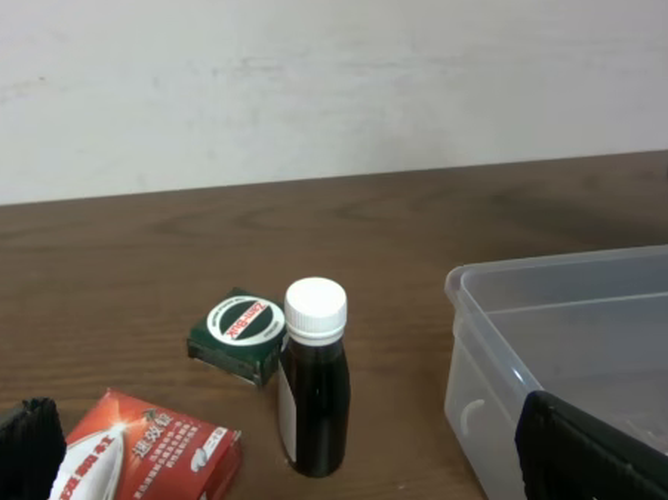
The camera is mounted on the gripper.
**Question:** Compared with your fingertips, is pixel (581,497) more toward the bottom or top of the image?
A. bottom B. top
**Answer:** A

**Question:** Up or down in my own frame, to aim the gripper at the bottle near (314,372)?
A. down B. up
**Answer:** A

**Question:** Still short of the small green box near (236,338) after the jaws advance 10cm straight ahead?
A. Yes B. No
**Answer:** A

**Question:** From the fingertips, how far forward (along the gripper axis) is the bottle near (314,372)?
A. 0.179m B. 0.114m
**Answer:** B

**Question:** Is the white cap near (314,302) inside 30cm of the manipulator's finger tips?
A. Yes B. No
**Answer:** A

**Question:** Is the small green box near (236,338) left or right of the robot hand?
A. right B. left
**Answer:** B

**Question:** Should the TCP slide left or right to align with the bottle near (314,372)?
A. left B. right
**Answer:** B

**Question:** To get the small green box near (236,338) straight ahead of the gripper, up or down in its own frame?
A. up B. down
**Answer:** B

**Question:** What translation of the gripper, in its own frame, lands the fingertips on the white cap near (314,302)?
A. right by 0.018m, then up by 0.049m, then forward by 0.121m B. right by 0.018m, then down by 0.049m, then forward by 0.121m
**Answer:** B

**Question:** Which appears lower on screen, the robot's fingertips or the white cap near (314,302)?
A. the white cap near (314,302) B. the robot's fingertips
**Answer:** B

